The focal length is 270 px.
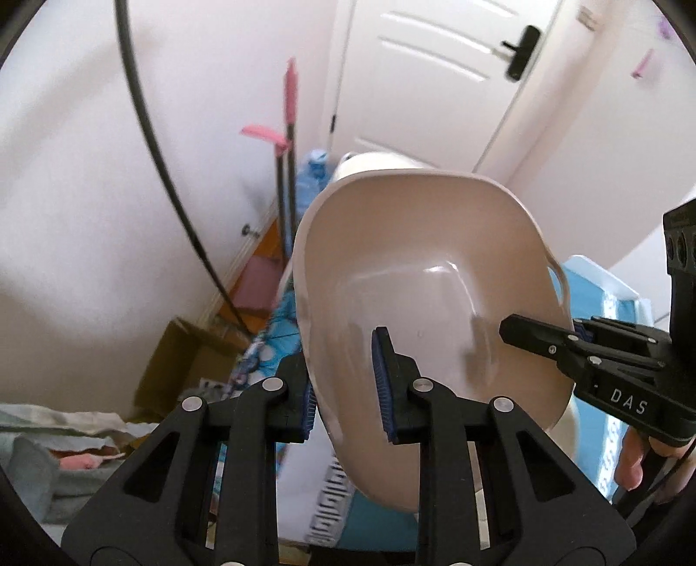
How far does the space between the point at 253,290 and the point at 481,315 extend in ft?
3.178

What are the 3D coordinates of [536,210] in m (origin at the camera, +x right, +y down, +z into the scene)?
(0.675, -0.260, 0.764)

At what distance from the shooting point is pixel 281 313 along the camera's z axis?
20.4cm

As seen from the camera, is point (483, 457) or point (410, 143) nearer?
point (483, 457)

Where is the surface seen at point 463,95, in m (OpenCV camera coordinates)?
(0.428, -0.717, 0.758)

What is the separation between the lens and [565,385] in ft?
0.363

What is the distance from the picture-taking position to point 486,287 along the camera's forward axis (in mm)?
172

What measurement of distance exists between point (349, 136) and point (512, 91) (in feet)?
2.530

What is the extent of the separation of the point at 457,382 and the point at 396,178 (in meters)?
0.132

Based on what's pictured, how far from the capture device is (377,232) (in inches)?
6.05

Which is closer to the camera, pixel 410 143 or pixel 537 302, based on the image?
pixel 537 302

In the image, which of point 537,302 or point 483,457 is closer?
point 483,457

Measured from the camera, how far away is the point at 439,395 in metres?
0.072

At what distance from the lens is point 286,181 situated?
533 millimetres

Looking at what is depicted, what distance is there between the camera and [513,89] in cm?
64.0

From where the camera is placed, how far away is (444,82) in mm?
740

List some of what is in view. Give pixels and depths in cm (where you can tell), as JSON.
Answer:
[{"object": "cardboard box", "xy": [182, 361]}, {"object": "pink-handled mop", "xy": [286, 143], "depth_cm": 41.6}, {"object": "white door", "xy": [435, 78], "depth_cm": 74.1}]

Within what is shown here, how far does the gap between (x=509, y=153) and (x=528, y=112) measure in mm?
221
